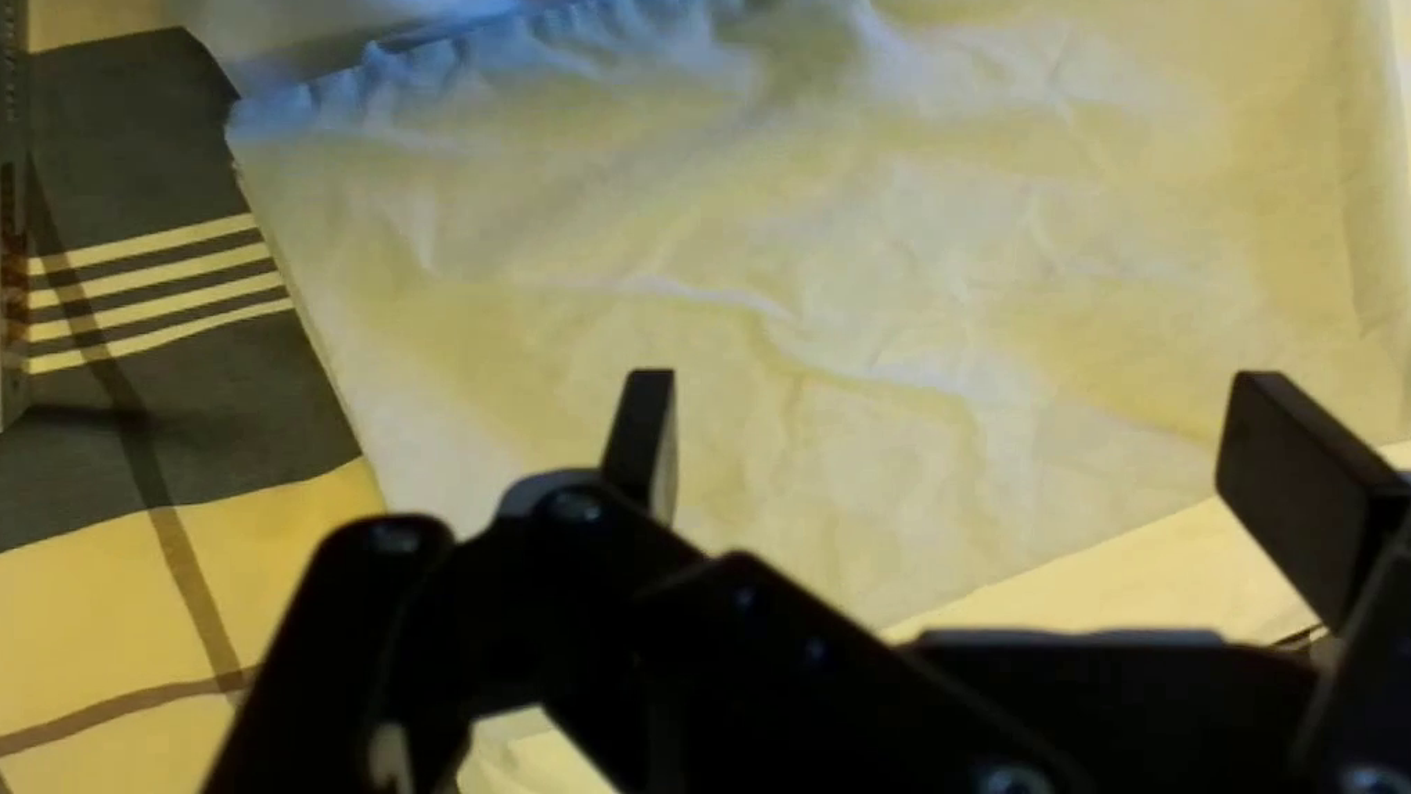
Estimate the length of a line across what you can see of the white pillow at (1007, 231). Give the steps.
Actual size ≈ 35.4 cm
Endpoints: (348, 411), (1397, 125)
Apparent size = √((1397 − 348)² + (411 − 125)²) = 1087 px
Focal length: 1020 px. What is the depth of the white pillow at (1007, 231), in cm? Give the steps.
Distance = focal length × actual size ÷ apparent size = 1020 × 35.4 ÷ 1087 = 33.2 cm
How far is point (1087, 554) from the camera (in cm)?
40.1
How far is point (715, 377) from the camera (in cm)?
31.7
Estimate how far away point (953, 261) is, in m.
0.34
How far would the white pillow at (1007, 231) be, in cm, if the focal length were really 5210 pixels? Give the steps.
Distance = focal length × actual size ÷ apparent size = 5210 × 35.4 ÷ 1087 = 169.7 cm
